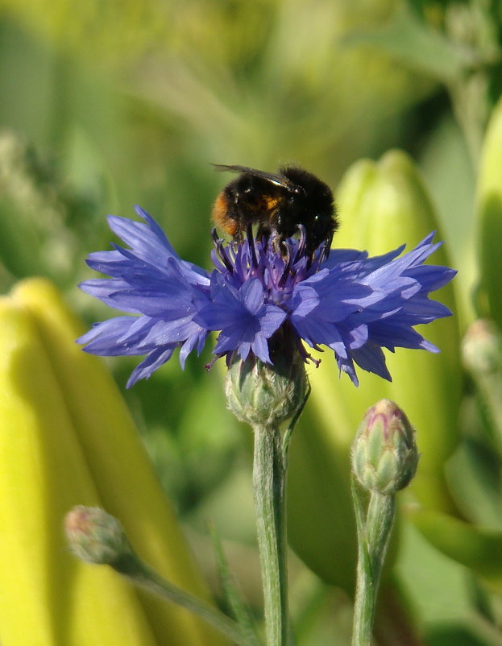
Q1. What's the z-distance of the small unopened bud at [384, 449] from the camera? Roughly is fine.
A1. 144 mm, roughly.

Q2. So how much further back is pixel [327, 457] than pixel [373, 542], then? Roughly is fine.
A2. Just about 35 mm.

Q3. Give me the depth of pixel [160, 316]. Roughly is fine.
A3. The camera is 144 mm from pixel [160, 316].

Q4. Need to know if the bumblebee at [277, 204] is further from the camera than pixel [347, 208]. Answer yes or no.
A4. No.

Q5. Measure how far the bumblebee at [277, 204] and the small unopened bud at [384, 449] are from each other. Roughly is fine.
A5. Best guess: 34 mm.

